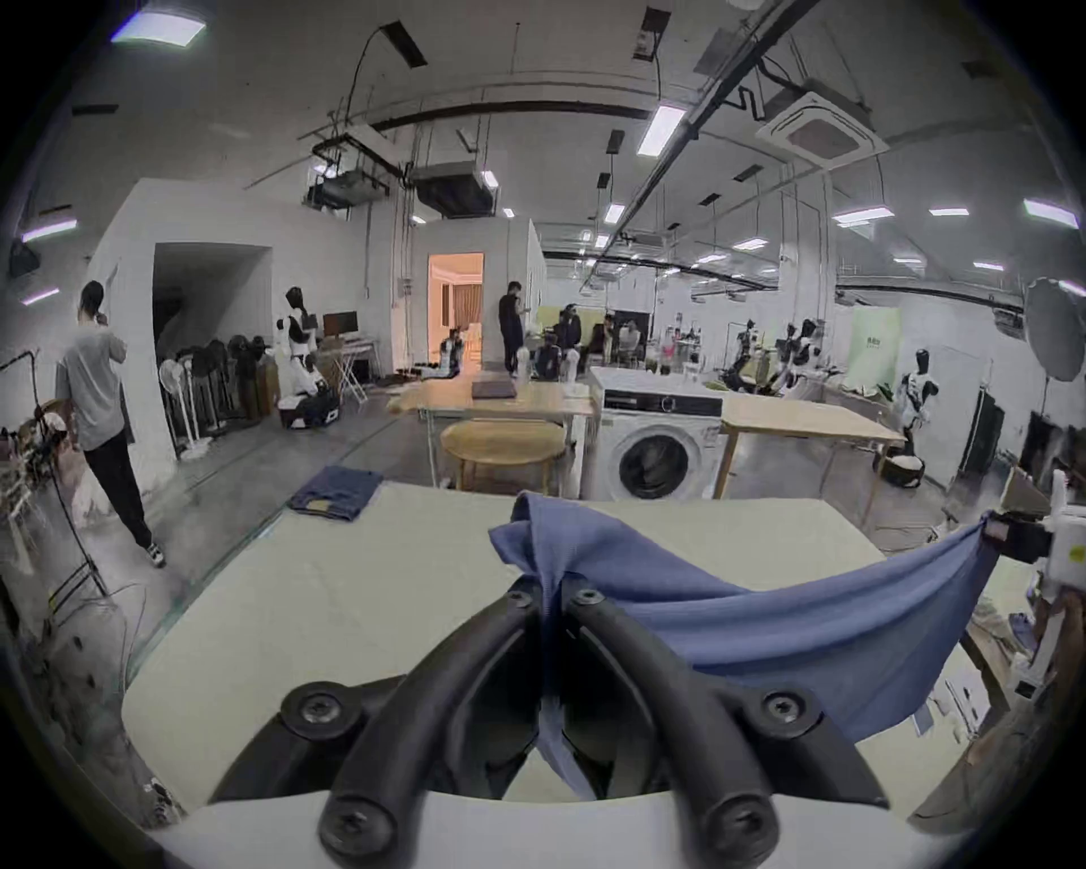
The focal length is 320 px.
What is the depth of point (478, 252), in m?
5.370
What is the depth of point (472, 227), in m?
5.190
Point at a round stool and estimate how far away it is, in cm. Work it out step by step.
Position in the image: (473, 442)
Opposite edges: (448, 452), (556, 457)
Size in pixels = sqrt((556 - 448)^2 + (457 - 452)^2) = 108 px
True size ≈ 57.4 cm
Depth = focal length * true size / size in pixels = 320 * 57.4 / 108 = 170.1 cm
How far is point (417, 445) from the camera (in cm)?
278.4
